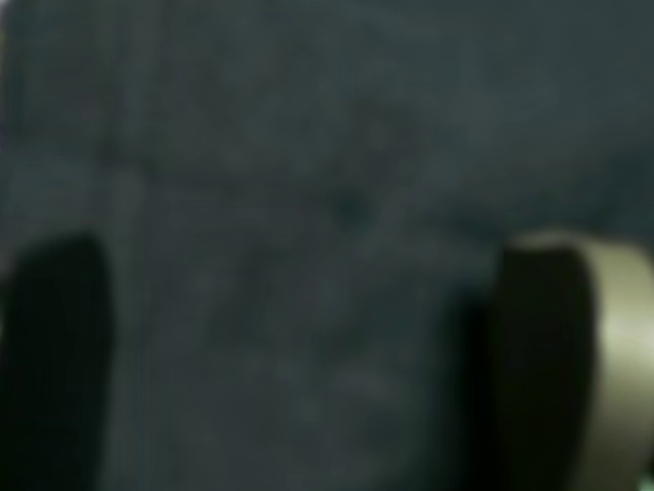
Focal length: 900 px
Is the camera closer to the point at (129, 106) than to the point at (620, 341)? No
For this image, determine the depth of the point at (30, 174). Around 12.5 cm
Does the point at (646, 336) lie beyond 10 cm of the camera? No
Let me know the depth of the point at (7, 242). Around 12.2 cm
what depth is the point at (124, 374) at Around 11.9 cm
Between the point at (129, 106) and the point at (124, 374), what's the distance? Around 3.8 cm
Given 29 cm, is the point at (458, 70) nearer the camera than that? Yes
